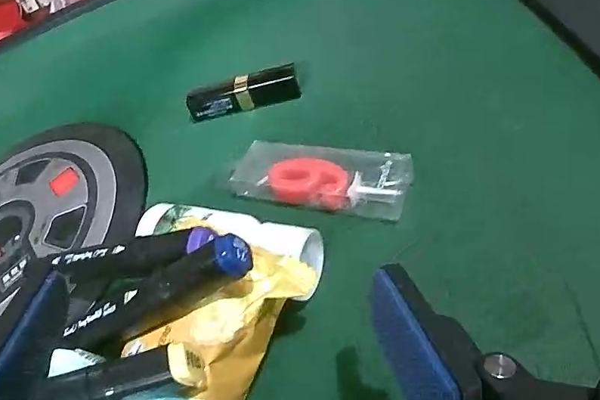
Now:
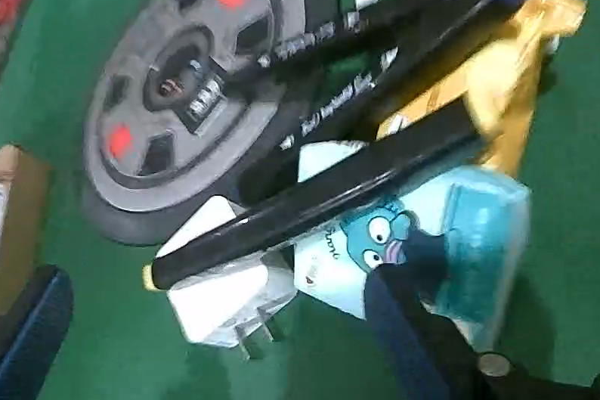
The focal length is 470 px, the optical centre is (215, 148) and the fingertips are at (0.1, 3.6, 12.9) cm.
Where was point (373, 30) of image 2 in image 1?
[132, 266]
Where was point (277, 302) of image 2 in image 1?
out of view
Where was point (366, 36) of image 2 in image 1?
[134, 267]
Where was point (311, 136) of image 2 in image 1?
[65, 341]
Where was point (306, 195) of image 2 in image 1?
[47, 391]
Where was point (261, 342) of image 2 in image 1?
out of view
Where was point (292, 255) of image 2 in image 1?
out of view
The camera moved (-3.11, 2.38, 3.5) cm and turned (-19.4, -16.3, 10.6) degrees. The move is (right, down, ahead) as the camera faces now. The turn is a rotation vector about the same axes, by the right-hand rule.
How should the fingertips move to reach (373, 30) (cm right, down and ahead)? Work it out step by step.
In image 1: (132, 266)
Lens distortion: too large to triangulate
Estimated depth ≈ 14.9 cm
Right of the camera ≈ 5.3 cm
Down from the camera ≈ -4.0 cm
From the fingertips = (right, down, depth) - fingertips = (5.3, -4.0, 14.9) - (0.1, 3.6, 12.9) = (5.2, -7.6, 2.0) cm
Between the fingers? no
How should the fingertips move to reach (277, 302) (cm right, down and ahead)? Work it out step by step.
In image 1: out of view, so can't triangulate
Estimated depth ≈ 17.8 cm
Right of the camera ≈ 2.5 cm
Down from the camera ≈ 6.1 cm
From the fingertips = (right, down, depth) - fingertips = (2.5, 6.1, 17.8) - (0.1, 3.6, 12.9) = (2.4, 2.5, 4.9) cm
Between the fingers? no
